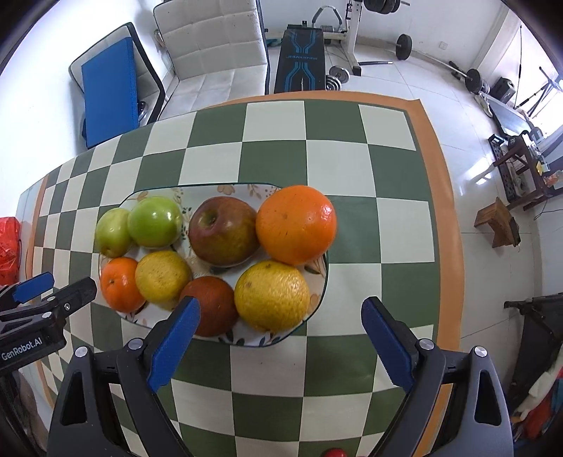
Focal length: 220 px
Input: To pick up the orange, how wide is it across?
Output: about 2.5 inches
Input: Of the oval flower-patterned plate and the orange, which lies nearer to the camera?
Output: the orange
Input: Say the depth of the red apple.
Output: about 6.6 inches
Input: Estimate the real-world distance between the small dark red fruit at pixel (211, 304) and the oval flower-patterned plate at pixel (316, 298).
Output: about 3.6 inches
